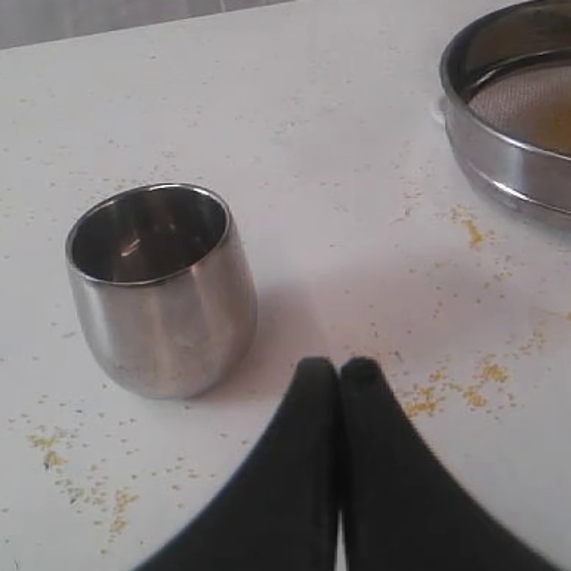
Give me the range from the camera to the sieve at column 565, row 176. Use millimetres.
Its depth is about 348 mm.
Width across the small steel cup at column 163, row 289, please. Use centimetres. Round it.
I'd say 7 cm.
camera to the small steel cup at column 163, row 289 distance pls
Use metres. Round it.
It's about 0.26 m away.
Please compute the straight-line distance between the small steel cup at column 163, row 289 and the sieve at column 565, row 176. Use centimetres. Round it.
I'd say 20 cm.
